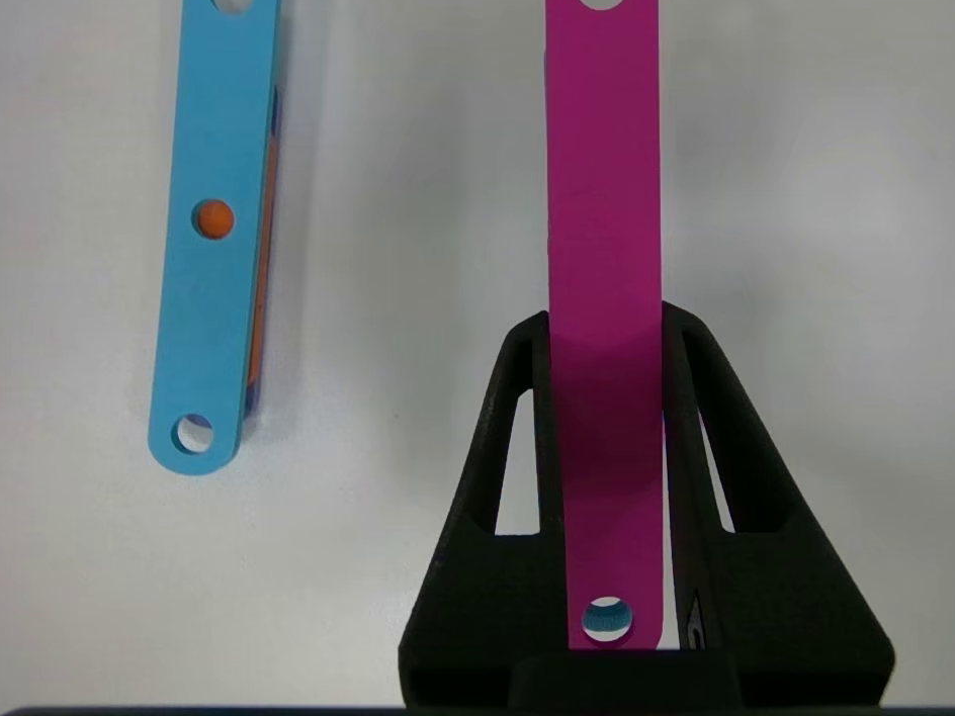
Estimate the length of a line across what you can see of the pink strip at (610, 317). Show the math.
Physical size ~ 2.0 cm
Edge pixels: (549, 319), (661, 317)
Size in the image = sqrt((661 - 549)**2 + (319 - 317)**2) = 112 px
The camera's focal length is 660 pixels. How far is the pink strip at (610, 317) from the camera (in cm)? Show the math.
Distance from the camera = focal length * physical size / size in the image = 660 * 2.0 / 112 = 11.8 cm
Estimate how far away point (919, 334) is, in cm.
18.0
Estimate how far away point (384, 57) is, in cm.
16.1
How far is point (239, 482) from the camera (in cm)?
16.8
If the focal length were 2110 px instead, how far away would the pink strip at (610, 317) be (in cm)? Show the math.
Distance from the camera = focal length * physical size / size in the image = 2110 * 2.0 / 112 = 37.7 cm
